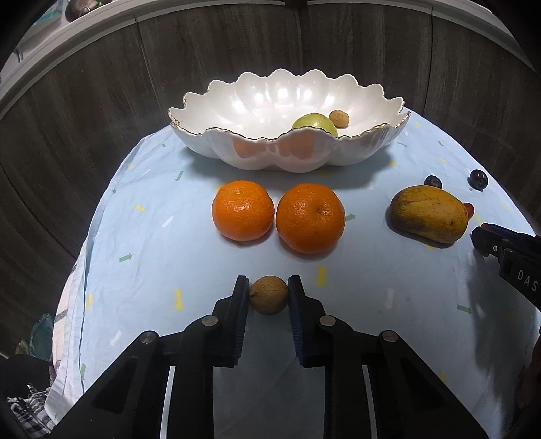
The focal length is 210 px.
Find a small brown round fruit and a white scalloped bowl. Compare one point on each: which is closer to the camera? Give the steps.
Small brown round fruit: at (268, 295), depth ≈ 10.7 cm
White scalloped bowl: at (257, 101), depth ≈ 29.6 cm
Compare the depths: 10.7 < 29.6
Closer: small brown round fruit
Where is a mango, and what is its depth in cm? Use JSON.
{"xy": [429, 213], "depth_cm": 11.9}
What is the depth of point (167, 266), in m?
0.144
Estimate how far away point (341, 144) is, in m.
0.134
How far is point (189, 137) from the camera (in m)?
0.159
